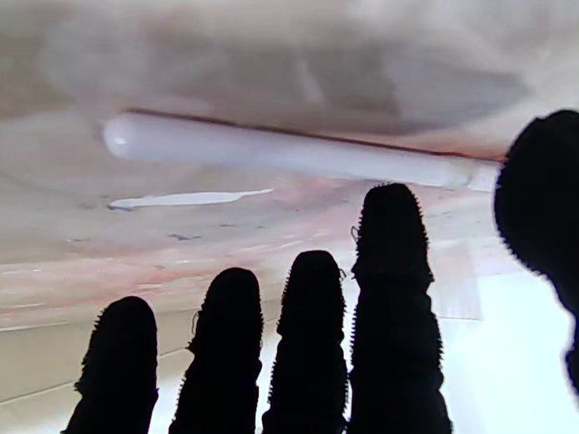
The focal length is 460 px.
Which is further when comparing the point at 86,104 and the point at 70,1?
the point at 86,104

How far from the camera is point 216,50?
69 mm

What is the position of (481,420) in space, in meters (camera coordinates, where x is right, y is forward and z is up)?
(0.230, 0.529, -0.243)

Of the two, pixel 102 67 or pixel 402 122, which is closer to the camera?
pixel 102 67

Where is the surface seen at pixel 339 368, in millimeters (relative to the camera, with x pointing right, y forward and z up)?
(13, 117, -40)

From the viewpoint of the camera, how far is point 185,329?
44.7 cm

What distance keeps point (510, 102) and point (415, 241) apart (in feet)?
0.142

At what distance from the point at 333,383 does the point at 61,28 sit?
95mm

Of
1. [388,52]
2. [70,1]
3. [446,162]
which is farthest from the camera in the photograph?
[446,162]

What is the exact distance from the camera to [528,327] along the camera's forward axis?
1.867ft

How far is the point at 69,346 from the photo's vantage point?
399mm

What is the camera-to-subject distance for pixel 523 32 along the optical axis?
2.97 inches

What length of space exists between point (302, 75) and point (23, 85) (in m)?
0.043

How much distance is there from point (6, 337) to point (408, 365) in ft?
1.284

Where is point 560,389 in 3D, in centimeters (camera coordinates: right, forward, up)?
(33.9, 55.4, -21.6)

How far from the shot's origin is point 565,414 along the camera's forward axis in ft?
1.791

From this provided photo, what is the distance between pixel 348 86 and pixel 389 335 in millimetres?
61

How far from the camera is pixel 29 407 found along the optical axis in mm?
359

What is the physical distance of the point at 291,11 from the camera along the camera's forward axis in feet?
0.206

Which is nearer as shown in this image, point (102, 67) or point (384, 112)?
point (102, 67)

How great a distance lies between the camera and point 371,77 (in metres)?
0.083

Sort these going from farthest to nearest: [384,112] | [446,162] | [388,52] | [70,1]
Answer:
1. [446,162]
2. [384,112]
3. [388,52]
4. [70,1]

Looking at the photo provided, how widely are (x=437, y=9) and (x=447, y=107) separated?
0.116ft
